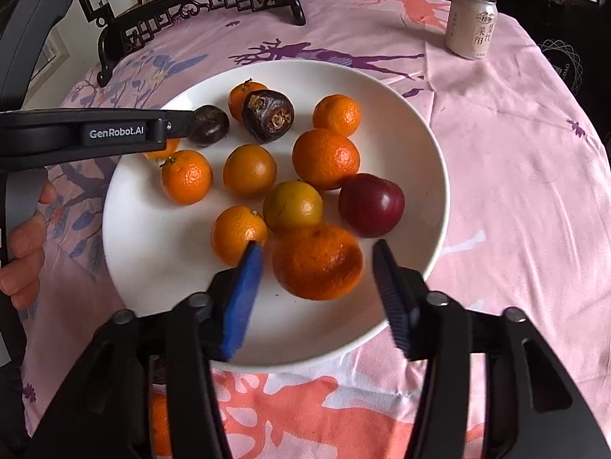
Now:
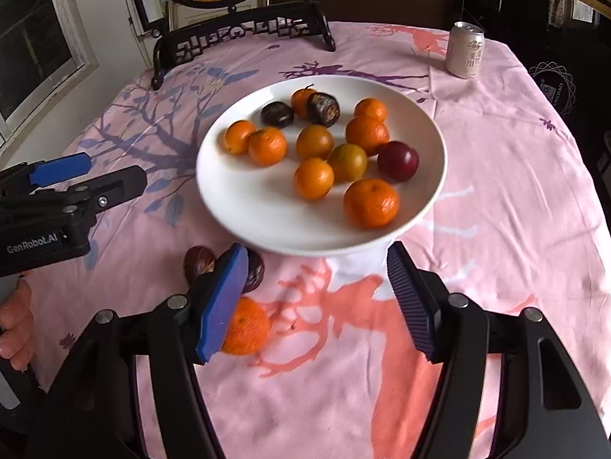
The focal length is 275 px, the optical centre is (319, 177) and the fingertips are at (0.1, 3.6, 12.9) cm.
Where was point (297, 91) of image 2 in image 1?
[235, 88]
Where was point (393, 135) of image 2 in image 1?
[366, 157]
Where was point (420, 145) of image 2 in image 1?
[408, 170]
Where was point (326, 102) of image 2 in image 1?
[270, 104]
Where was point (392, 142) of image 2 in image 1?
[361, 175]
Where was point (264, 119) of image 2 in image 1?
[190, 131]
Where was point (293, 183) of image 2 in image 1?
[211, 240]
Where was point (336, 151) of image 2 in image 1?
[273, 194]
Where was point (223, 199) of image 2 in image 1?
[127, 255]
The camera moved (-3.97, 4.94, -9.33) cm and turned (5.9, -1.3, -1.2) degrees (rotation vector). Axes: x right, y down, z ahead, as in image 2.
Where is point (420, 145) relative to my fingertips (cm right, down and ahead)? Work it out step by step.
In image 1: (408, 170)
Lens distortion: small
Corrected for the turn = (408, 170) rotated by (-5.9, 1.3, 1.2) degrees = (415, 200)
Disparity in y = 200 - 145 = 55 px
Pixels from centre = 200 - 177 = 23 px
Depth = (focal length × move down - pixels from centre × move ahead) / disparity = (275 × 4.94 - 23 × (-9.33)) / 55 = (1358.5 - (-214.59)) / 55 = 1573.09 / 55 = 28.6 cm
Right of the camera ≈ 11.1 cm
Down from the camera ≈ -3.5 cm
From the fingertips = (right, down, depth) - fingertips = (11.1, -3.5, 28.6) - (0.1, 3.6, 12.9) = (11.0, -7.1, 15.7) cm
If I closed now, would that point be between the fingertips? no
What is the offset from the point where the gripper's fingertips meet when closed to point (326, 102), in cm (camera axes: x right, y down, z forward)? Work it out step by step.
In image 1: (270, 104)
Lens distortion: small
Corrected for the turn = (270, 104) rotated by (-5.9, 1.3, 1.2) degrees = (279, 133)
Disparity in x = 279 - 326 = -47 px
Pixels from centre = 279 - 319 = -40 px
Depth = (focal length × move right - pixels from centre × move ahead) / disparity = (275 × (-3.97) - (-40) × (-9.33)) / (-47) = (-1091.75 - 373.2) / (-47) = -1464.95 / (-47) = 31.2 cm
Right of the camera ≈ 0.8 cm
Down from the camera ≈ -8.7 cm
From the fingertips = (right, down, depth) - fingertips = (0.8, -8.7, 31.2) - (0.1, 3.6, 12.9) = (0.7, -12.3, 18.3) cm
If I closed now, would that point be between the fingertips? no
